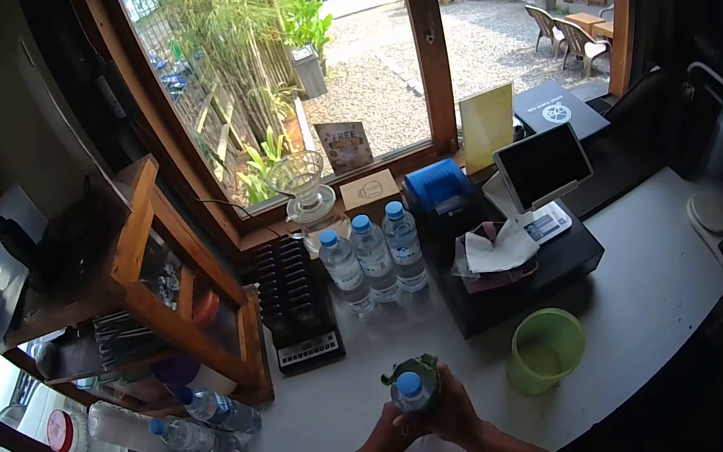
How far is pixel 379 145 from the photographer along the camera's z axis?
10.138 feet

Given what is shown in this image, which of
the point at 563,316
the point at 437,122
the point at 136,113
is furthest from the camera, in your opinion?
the point at 437,122

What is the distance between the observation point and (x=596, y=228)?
67.5 centimetres

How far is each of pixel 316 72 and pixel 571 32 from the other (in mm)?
3166

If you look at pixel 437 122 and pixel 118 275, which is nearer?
pixel 118 275

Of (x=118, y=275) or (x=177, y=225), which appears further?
(x=177, y=225)

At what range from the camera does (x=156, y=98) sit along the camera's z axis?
0.598m

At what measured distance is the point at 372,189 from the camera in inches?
27.36

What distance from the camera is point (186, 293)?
22.02 inches

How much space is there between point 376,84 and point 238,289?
3869mm

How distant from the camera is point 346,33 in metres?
6.422

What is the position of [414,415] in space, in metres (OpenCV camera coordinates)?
(0.065, 0.244, 0.375)

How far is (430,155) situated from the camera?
93.4cm

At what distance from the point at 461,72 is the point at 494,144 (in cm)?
350.5

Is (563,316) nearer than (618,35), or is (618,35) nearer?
(563,316)

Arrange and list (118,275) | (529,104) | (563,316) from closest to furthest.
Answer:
1. (118,275)
2. (563,316)
3. (529,104)

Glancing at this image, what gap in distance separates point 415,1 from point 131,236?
71.9 centimetres

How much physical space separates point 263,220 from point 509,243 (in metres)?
0.589

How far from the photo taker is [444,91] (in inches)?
31.48

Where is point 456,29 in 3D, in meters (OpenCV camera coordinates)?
(1.622, -3.309, 4.787)

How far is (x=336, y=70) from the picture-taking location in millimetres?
4767

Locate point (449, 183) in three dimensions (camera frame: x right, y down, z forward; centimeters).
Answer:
(17.8, -8.4, 66.0)

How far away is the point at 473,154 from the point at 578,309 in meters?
0.434
